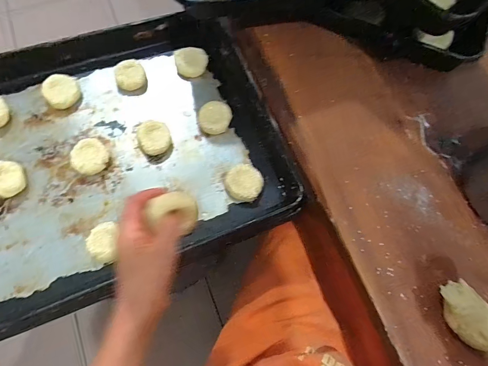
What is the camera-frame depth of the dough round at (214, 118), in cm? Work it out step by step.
Opposite edges: (197, 117), (232, 117)
Physical size parallel to the image plane ~ 5.9 cm
Size in pixels = 232 - 197 = 35 px
Focal length ~ 320 px
Distance = focal length * physical size / size in pixels = 320 * 5.9 / 35 = 53.9 cm
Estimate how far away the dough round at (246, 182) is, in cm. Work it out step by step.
Opposite edges: (223, 182), (264, 182)
Physical size parallel to the image plane ~ 6.3 cm
Size in pixels = 264 - 223 = 41 px
Distance = focal length * physical size / size in pixels = 320 * 6.3 / 41 = 49.2 cm
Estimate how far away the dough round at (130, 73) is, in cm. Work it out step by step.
Opposite edges: (114, 75), (146, 75)
Physical size parallel to the image plane ~ 5.4 cm
Size in pixels = 146 - 114 = 32 px
Distance = focal length * physical size / size in pixels = 320 * 5.4 / 32 = 54.0 cm
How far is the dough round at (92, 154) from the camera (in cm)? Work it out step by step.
Opposite edges: (69, 156), (110, 156)
Physical size parallel to the image plane ~ 6.2 cm
Size in pixels = 110 - 69 = 41 px
Distance = focal length * physical size / size in pixels = 320 * 6.2 / 41 = 48.4 cm
